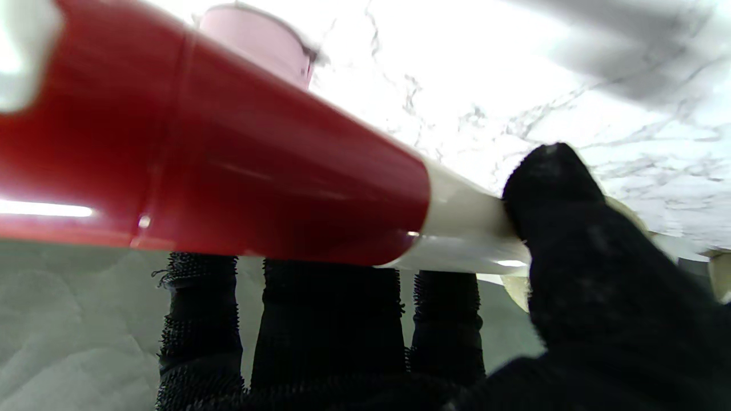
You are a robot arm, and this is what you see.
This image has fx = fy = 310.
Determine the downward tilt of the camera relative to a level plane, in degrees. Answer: 6°
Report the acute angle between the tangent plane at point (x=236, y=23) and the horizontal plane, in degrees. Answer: 88°
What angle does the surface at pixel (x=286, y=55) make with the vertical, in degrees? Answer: 1°
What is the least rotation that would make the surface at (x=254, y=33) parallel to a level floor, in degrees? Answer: 87°
